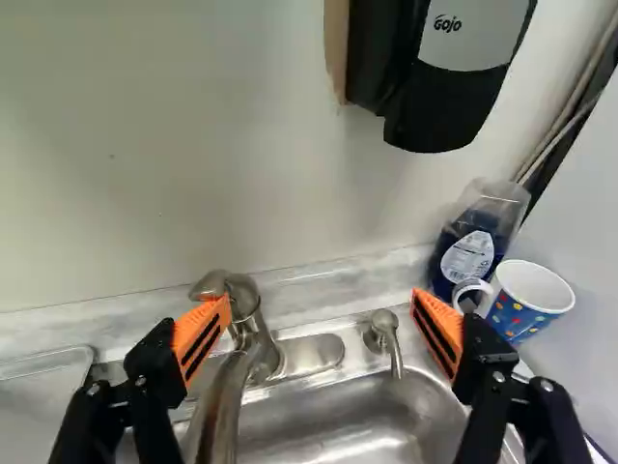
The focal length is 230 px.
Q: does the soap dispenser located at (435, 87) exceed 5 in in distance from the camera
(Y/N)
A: Y.
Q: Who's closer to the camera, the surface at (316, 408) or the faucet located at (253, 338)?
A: The faucet located at (253, 338).
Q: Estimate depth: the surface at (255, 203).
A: 11.9 in.
